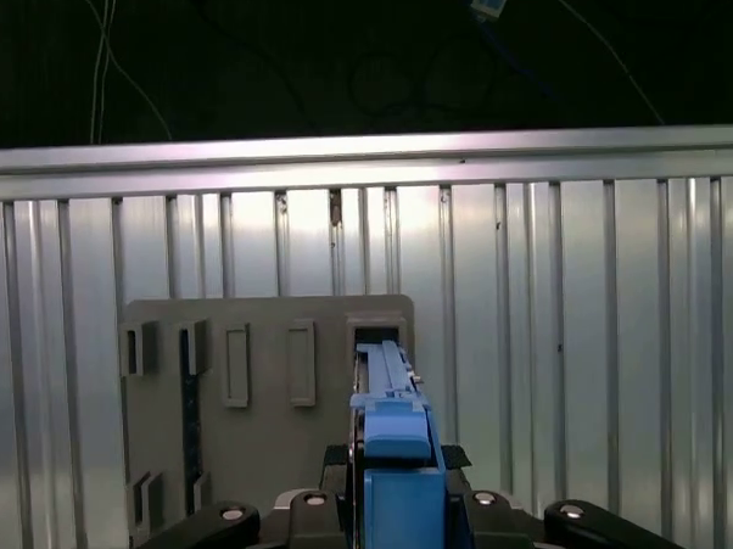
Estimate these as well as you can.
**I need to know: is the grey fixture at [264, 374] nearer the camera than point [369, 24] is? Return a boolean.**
true

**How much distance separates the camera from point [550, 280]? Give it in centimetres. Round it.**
~36 cm

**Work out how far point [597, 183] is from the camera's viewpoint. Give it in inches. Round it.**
~14 in

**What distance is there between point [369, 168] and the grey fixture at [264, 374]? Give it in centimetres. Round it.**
~17 cm

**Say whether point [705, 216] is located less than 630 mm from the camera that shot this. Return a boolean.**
true

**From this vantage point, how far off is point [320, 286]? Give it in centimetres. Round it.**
~35 cm

